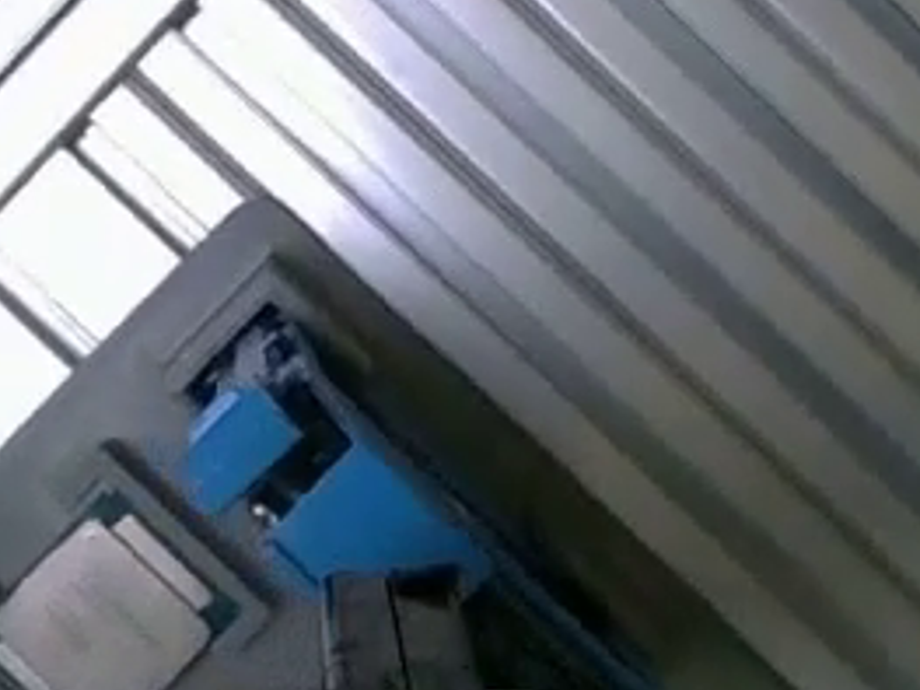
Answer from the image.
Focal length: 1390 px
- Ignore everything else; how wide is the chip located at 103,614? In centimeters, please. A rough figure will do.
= 5
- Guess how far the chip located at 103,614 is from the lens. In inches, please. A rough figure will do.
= 13
